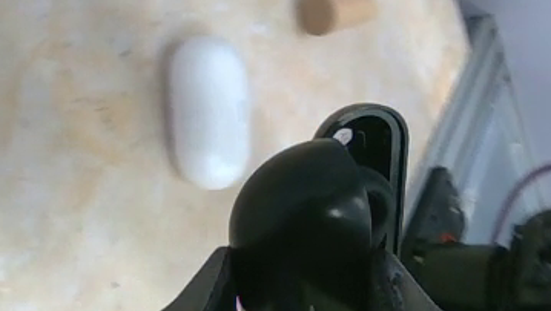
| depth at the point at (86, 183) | 258 mm |
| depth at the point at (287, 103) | 370 mm |
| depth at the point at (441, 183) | 516 mm |
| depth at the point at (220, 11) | 328 mm |
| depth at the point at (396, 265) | 131 mm |
